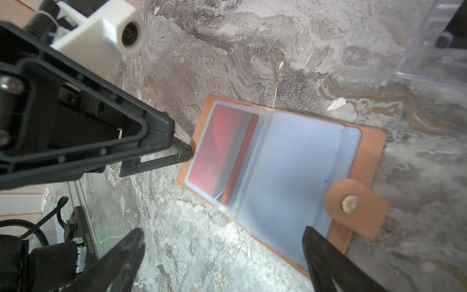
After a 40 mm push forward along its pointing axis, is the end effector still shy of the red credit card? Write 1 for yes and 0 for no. 1
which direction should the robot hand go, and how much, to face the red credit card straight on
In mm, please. left by 3 / up by 10
